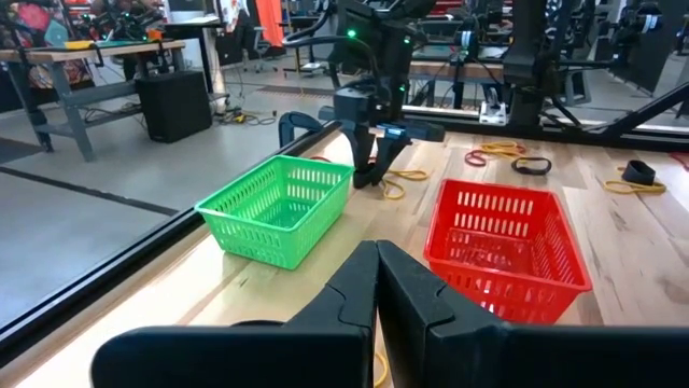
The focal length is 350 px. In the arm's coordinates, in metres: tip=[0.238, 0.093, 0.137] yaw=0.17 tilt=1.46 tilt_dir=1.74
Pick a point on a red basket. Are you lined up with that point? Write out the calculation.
Red basket: pixel (501, 252)
Going straight down, the gripper lands: below the image
Offset right in the image ≈ 0.144 m
Offset up in the image ≈ 0.205 m
Image right, in the arm's axes = (cos(yaw), sin(yaw)) = (cos(0.17), sin(0.17)) = (0.986, 0.169)
Image up, in the arm's axes = (-sin(yaw), cos(yaw)) = (-0.169, 0.986)
Move = offset right × image right + offset up × image up = 0.144 × (0.986, 0.169) + 0.205 × (-0.169, 0.986) = (0.107, 0.226) m
New position = tip + move = (0.238, 0.093) + (0.107, 0.226) = (0.345, 0.319) m
Distance to move = √(0.107² + 0.226²) = 0.250 m
Lined up (within 0.02 m)? 0.250 ≥ 0.02, so no
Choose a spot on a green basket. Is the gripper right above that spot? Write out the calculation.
Green basket: pixel (273, 210)
Going straight down, the gripper lands: below the image
Offset right in the image ≈ -0.106 m
Offset up in the image ≈ 0.294 m
Image right, in the arm's axes = (cos(yaw), sin(yaw)) = (cos(0.17), sin(0.17)) = (0.986, 0.169)
Image up, in the arm's axes = (-sin(yaw), cos(yaw)) = (-0.169, 0.986)
Move = offset right × image right + offset up × image up = -0.106 × (0.986, 0.169) + 0.294 × (-0.169, 0.986) = (-0.154, 0.272) m
New position = tip + move = (0.238, 0.093) + (-0.154, 0.272) = (0.084, 0.365) m
Distance to move = √((-0.154)² + 0.272²) = 0.313 m
Lined up (within 0.02 m)? 0.313 ≥ 0.02, so no
